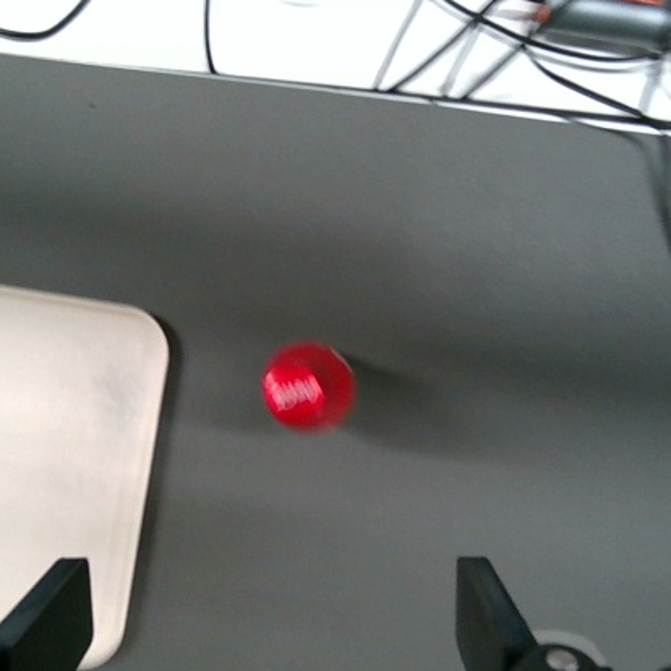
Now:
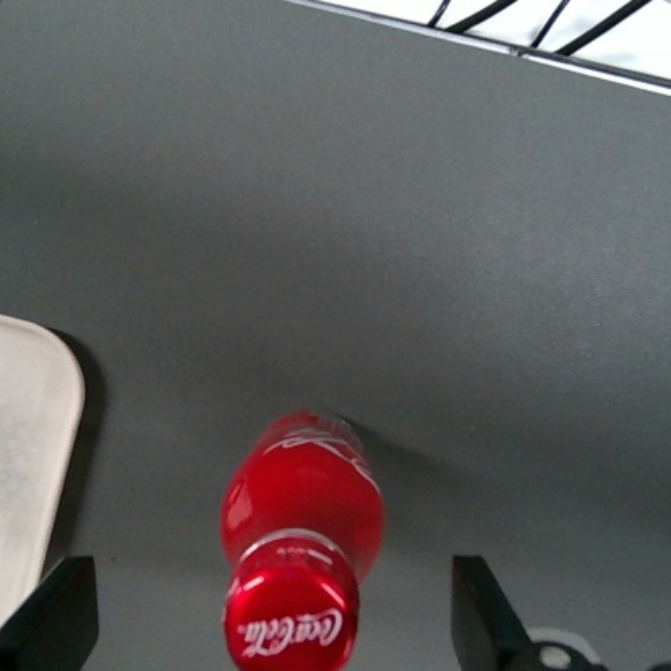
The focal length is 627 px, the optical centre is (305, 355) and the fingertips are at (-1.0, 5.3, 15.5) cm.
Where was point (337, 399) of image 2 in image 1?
[336, 341]
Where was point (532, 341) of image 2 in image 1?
[461, 290]
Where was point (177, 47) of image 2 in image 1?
[207, 123]
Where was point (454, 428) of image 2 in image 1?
[415, 353]
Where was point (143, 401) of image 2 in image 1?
[207, 353]
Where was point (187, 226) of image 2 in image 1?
[225, 236]
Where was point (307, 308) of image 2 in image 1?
[309, 283]
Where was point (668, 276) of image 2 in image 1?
[548, 239]
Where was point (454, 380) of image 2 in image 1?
[411, 320]
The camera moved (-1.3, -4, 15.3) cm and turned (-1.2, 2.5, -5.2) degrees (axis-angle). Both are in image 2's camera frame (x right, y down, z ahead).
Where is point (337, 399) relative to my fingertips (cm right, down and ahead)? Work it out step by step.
Match in image 1: (336, 341)
Lens distortion: small
Corrected for the turn = (336, 341) rotated by (1.2, -2.5, 5.2) degrees = (310, 330)
Disparity in y = 330 − 399 = -69 px
Pixels from centre = 330 − 355 = -25 px
Depth = (focal length × move down − pixels from centre × move ahead) / disparity = (627 × (-4) − (-25) × 15.3) / (-69) = (-2508 − (-382.5)) / (-69) = -2125.5 / (-69) = 30.8 cm
Right of the camera = (x − centre x) × depth / focal length = (337 − 305) × 30.8 / 627 = 1.6 cm
Down from the camera = (y − centre y) × depth / focal length = (399 − 355) × 30.8 / 627 = 2.2 cm
From the fingertips = (right, down, depth) − fingertips = (1.6, 2.2, 30.8) − (-1.0, 5.3, 15.5) = (2.6, -3.1, 15.3) cm
Between the fingers? no
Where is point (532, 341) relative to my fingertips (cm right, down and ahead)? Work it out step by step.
Match in image 1: (461, 290)
Lens distortion: small
Corrected for the turn = (461, 290) rotated by (1.2, -2.5, 5.2) degrees = (438, 291)
Disparity in x = 438 − 532 = -94 px
Pixels from centre = 438 − 305 = 133 px
Depth = (focal length × move right − pixels from centre × move ahead) / disparity = (627 × (-1.3) − 133 × 15.3) / (-94) = (-815.1 − 2034.9) / (-94) = -2850 / (-94) = 30.3 cm
Right of the camera = (x − centre x) × depth / focal length = (532 − 305) × 30.3 / 627 = 11.0 cm
Down from the camera = (y − centre y) × depth / focal length = (341 − 355) × 30.3 / 627 = -0.7 cm
From the fingertips = (right, down, depth) − fingertips = (11.0, -0.7, 30.3) − (-1.0, 5.3, 15.5) = (12.0, -6.0, 14.8) cm
Between the fingers? no
